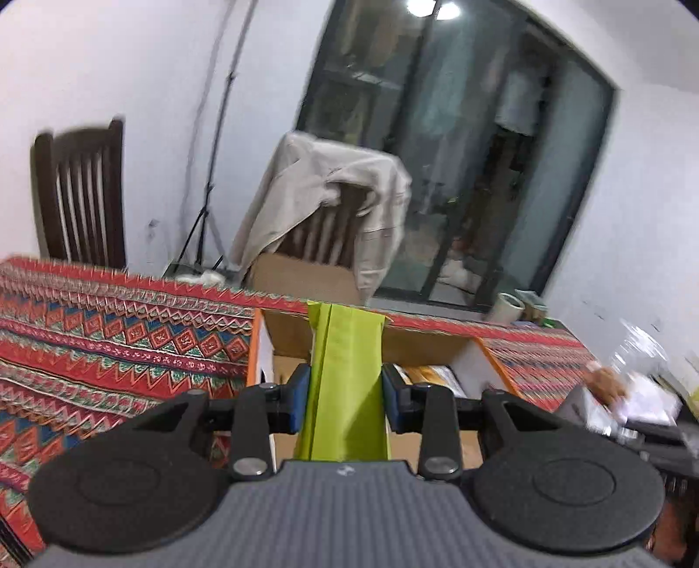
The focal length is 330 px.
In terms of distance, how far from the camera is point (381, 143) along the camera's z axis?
1.827 metres

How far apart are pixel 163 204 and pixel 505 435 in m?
1.546

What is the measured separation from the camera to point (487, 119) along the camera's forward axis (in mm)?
1757

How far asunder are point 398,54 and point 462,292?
1943 mm

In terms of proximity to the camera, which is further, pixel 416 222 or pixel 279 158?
pixel 416 222

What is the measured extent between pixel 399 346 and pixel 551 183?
2371 millimetres

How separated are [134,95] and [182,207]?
80.8 centimetres

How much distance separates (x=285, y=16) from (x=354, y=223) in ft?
3.813

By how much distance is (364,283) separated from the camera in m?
1.275

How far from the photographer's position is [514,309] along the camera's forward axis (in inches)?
81.34

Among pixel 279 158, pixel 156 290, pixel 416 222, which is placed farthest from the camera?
pixel 416 222

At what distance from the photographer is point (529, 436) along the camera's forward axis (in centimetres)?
6.0

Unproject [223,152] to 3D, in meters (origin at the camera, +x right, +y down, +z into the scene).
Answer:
(-0.612, -0.688, 1.441)

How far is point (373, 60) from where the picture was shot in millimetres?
1553

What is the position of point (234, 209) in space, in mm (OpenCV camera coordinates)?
(-593, -432, 1626)

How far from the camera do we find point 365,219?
3.871 feet

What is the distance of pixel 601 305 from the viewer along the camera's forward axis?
2080 millimetres

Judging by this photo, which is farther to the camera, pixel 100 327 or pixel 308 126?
pixel 308 126

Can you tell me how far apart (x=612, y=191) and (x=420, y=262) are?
1807 millimetres

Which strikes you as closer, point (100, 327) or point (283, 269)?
point (100, 327)

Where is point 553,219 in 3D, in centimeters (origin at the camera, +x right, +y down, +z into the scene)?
(167.6, -58.1, 221.3)

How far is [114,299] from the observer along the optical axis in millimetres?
407

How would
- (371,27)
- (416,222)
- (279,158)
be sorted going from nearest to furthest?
(279,158) → (371,27) → (416,222)
